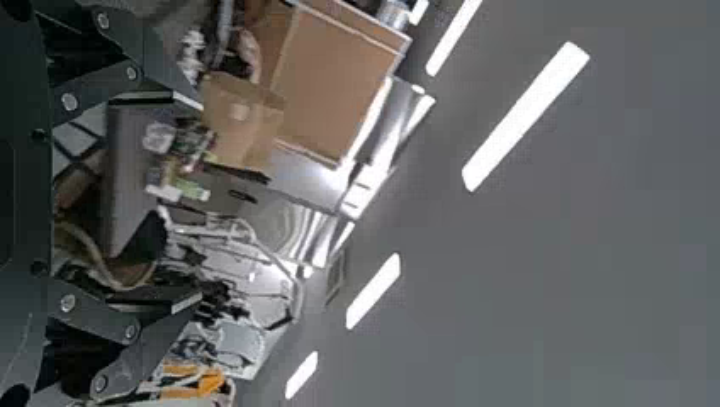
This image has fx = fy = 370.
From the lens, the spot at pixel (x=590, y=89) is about 2.27 m away.
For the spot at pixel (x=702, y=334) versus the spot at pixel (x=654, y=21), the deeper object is the spot at pixel (x=654, y=21).
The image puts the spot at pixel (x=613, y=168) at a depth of 1.91 m.
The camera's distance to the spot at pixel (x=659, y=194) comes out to 1.63 m.
